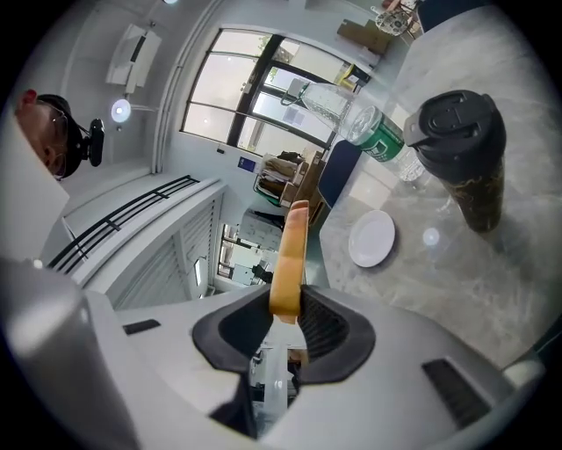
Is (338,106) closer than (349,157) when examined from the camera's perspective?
Yes

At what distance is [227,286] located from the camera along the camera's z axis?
5577mm

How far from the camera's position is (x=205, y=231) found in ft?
12.869

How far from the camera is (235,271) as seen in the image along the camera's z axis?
5.118 m

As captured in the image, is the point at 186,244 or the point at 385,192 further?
the point at 186,244

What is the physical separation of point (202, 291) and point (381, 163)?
638.1 centimetres

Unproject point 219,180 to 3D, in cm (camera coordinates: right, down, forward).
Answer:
(-192.2, -121.9, 360.3)

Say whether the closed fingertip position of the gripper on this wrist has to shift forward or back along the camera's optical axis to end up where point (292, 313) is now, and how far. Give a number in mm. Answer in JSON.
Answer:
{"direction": "back", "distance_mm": 24}

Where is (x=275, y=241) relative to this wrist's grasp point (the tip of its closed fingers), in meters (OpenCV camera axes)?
(-0.295, 0.550, 3.976)

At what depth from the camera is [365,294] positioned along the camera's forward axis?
0.271 metres

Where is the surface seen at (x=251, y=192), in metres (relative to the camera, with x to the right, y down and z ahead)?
(-0.970, -0.841, 3.741)

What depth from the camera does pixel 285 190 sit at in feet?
8.257

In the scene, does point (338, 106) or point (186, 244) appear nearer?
point (338, 106)

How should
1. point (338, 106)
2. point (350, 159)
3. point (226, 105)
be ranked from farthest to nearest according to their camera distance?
point (226, 105)
point (350, 159)
point (338, 106)

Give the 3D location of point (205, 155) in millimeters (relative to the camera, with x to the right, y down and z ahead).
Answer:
(-2311, -1929, 3264)

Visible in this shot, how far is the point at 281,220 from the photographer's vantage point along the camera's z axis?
3.673 m

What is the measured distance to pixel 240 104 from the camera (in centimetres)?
283.7

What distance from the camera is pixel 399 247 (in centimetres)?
23.5

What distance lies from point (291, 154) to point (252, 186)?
4.597 feet

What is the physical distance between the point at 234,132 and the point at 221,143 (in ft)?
1.678

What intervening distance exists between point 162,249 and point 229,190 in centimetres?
238.7

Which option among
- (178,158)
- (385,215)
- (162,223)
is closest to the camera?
(385,215)

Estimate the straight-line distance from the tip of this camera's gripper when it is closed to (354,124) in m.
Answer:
0.274

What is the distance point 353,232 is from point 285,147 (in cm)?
370.5

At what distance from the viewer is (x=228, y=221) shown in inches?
166.21

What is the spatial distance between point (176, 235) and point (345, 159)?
301.3 cm

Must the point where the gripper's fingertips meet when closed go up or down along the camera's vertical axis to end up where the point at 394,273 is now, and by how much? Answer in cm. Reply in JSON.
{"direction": "down", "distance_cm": 5.7}
